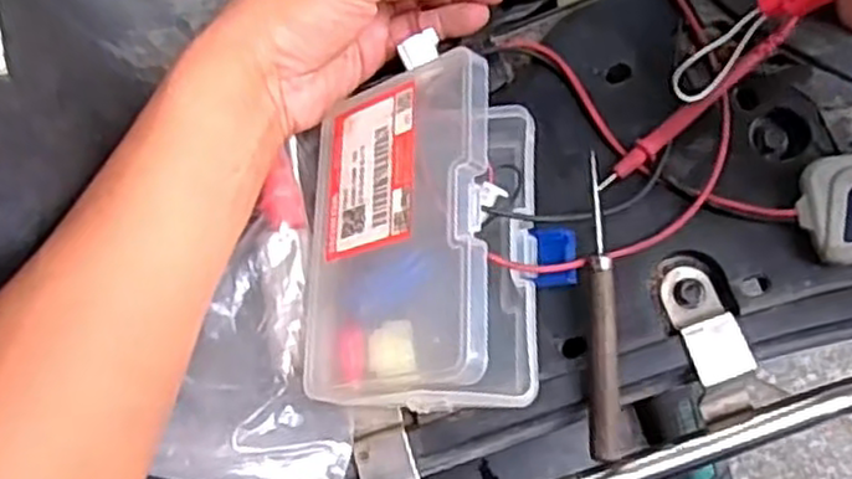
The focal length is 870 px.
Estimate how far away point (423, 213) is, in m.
0.318
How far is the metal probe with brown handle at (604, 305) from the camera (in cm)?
37.4
